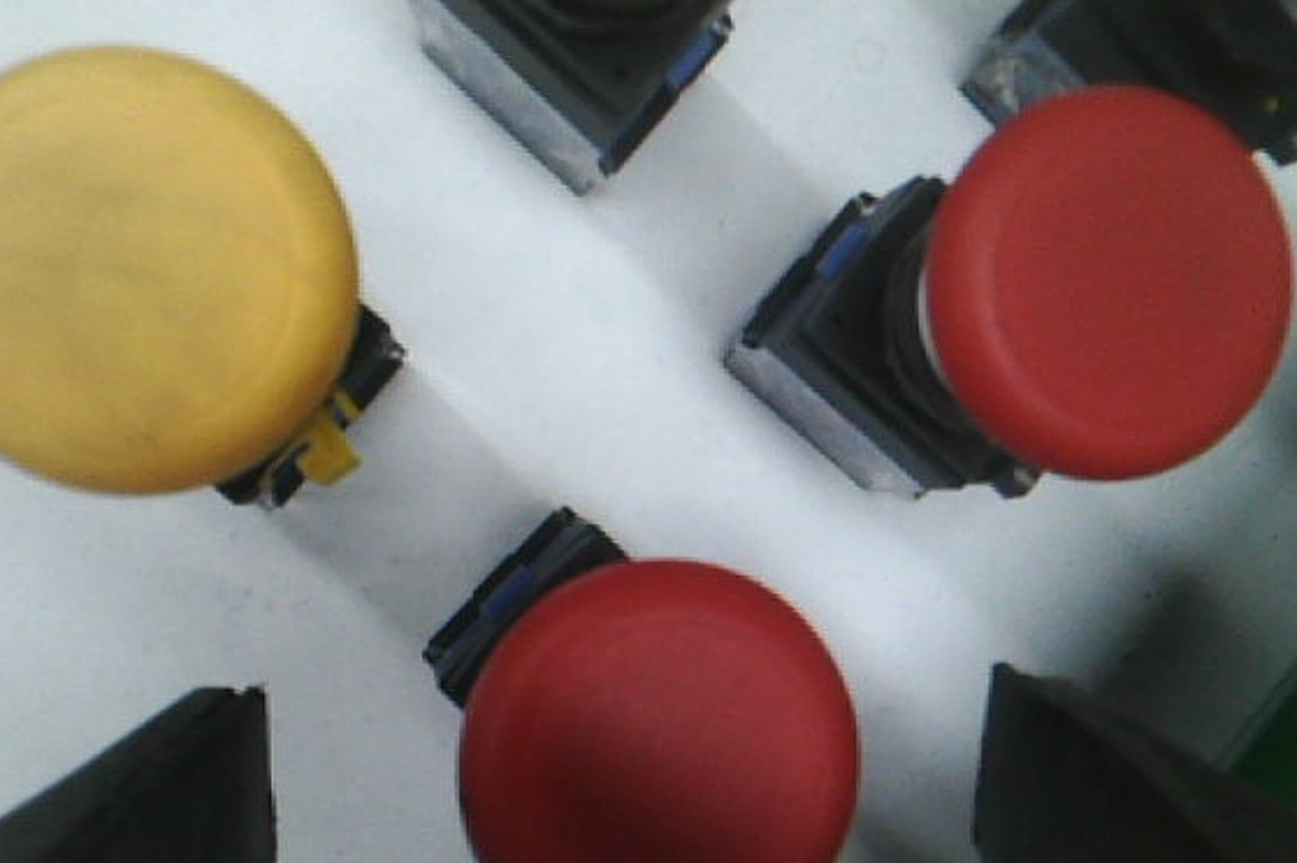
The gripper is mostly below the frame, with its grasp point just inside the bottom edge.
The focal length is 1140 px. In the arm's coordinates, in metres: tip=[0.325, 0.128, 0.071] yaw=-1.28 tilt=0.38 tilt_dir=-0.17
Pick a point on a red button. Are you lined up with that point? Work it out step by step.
Red button: at (657, 755)
Spot straight below the gripper: (621, 825)
Offset right in the picture: about 0.001 m
Offset up in the picture: about 0.009 m
Picture right, in the arm's axes = (cos(yaw), sin(yaw)) = (cos(-1.28), sin(-1.28)) = (0.287, -0.958)
Picture up, in the arm's axes = (-sin(yaw), cos(yaw)) = (0.958, 0.287)
Move = offset right * picture right + offset up * picture up = 0.001 * (0.287, -0.958) + 0.009 * (0.958, 0.287) = (0.009, 0.002) m
New position = tip + move = (0.325, 0.128) + (0.009, 0.002) = (0.334, 0.130) m
Length of the move = sqrt(0.009^2 + 0.002^2) = 0.009 m
Lined up (within 0.02 m)? 0.009 < 0.02, so yes
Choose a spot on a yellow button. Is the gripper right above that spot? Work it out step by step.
Yellow button: at (126, 256)
Spot straight below the gripper: (621, 825)
Offset right in the picture: about -0.046 m
Offset up in the picture: about 0.052 m
Picture right, in the arm's axes = (cos(yaw), sin(yaw)) = (cos(-1.28), sin(-1.28)) = (0.287, -0.958)
Picture up, in the arm's axes = (-sin(yaw), cos(yaw)) = (0.958, 0.287)
Move = offset right * picture right + offset up * picture up = -0.046 * (0.287, -0.958) + 0.052 * (0.958, 0.287) = (0.037, 0.059) m
New position = tip + move = (0.325, 0.128) + (0.037, 0.059) = (0.362, 0.187) m
Length of the move = sqrt(0.037^2 + 0.059^2) = 0.070 m
Lined up (within 0.02 m)? 0.070 >= 0.02, so no
